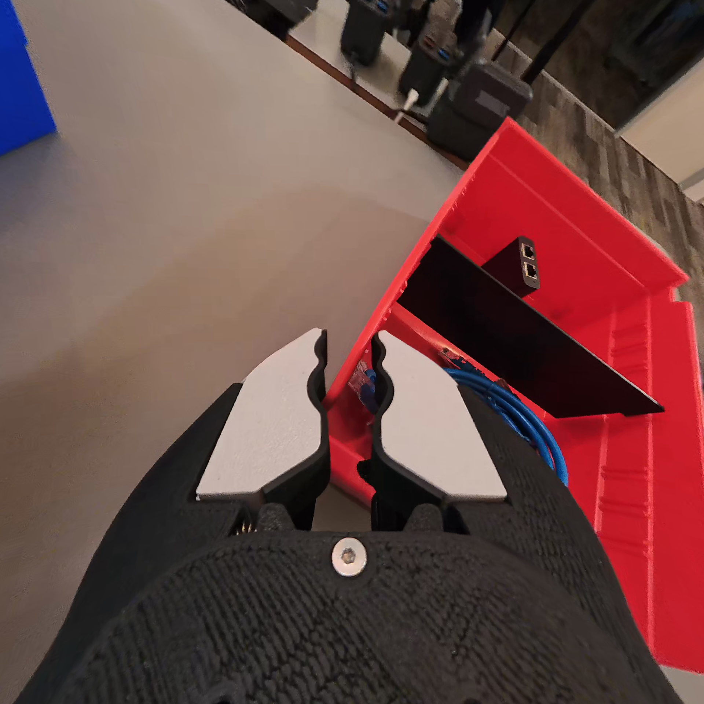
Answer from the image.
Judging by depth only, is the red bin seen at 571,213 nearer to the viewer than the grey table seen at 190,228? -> Nope.
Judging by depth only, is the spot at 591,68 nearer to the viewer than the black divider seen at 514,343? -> Nope.
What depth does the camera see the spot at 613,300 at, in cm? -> About 28.2 cm.
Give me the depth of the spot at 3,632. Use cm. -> About 12.6 cm.
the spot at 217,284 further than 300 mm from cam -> Nope.
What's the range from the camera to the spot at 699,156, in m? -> About 2.860 m.
